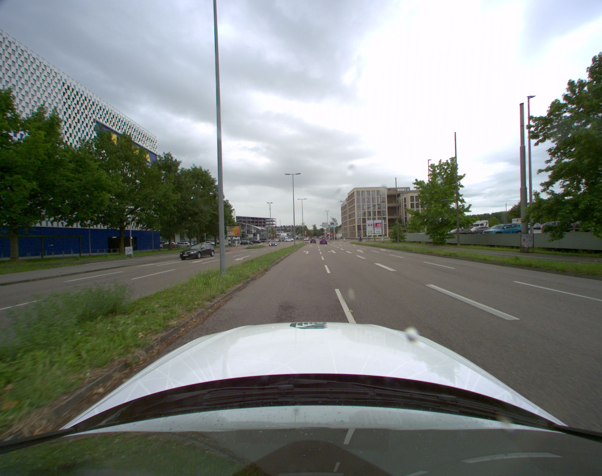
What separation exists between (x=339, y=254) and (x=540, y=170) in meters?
13.7

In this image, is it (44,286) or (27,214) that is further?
(27,214)

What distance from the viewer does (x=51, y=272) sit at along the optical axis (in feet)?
46.7

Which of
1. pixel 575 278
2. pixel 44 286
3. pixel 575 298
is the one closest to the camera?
pixel 575 298

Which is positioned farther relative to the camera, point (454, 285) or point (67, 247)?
point (67, 247)

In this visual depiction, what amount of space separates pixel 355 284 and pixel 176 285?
549cm

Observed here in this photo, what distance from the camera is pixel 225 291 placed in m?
6.01

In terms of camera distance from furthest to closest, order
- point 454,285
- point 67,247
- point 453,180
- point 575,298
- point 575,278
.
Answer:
point 67,247 > point 453,180 > point 575,278 > point 454,285 > point 575,298

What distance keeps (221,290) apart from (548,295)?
826 centimetres

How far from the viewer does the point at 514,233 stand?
900 inches

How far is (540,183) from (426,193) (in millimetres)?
13834

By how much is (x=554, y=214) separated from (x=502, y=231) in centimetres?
1741

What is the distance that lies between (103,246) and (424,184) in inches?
2142

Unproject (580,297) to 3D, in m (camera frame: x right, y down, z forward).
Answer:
(6.61, 1.44, 5.41)

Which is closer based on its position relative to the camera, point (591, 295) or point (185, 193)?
point (591, 295)

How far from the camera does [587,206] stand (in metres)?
11.9

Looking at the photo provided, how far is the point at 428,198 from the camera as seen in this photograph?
89.1 ft

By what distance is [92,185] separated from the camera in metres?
20.8

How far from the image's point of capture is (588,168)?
1128cm

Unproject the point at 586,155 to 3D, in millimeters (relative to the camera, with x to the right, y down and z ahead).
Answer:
(13294, -3760, 10632)

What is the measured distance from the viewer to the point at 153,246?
5609 cm

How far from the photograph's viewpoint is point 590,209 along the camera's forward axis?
12.0 meters

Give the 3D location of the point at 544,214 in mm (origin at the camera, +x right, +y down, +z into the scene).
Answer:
(13830, -1276, 13026)
